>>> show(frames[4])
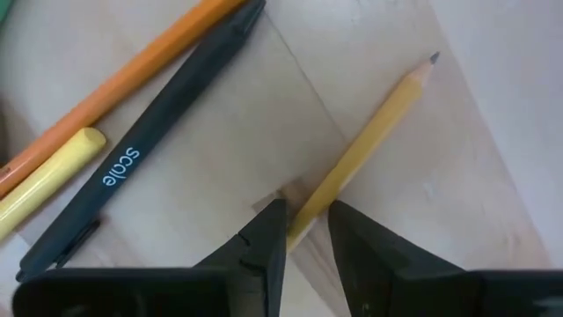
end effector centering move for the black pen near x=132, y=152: 2.5 inches to the left, 0.9 inches up
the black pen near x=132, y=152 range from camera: 4.0 inches
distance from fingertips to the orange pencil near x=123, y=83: 3.2 inches
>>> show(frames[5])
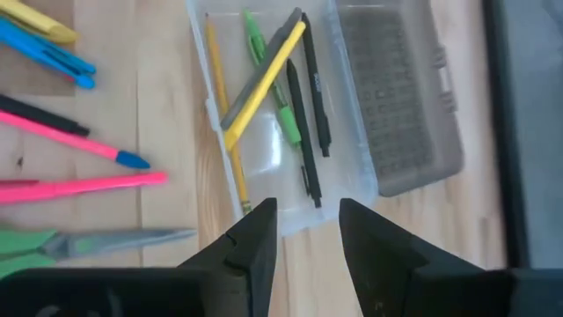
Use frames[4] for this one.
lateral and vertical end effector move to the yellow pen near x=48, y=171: 3.8 inches to the left, 0.6 inches up
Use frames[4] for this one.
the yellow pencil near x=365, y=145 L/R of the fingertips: right
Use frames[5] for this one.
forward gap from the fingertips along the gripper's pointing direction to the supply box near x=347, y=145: 7.1 inches
